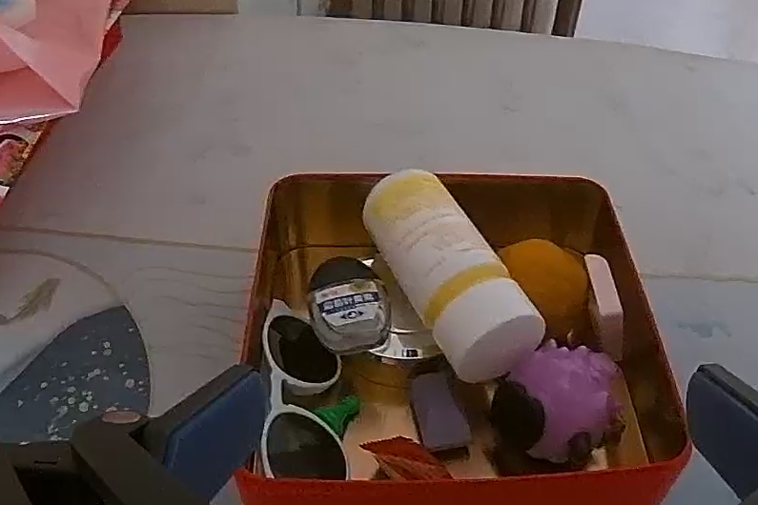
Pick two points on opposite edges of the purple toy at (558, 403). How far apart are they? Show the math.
True span ≈ 5.5 cm
Endpoints: (495, 394), (618, 413)
Span in the image = √((618 − 495)² + (413 − 394)²) = 124 px
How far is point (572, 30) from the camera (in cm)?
121.4
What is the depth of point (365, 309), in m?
0.321
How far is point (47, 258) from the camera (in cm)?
38.6
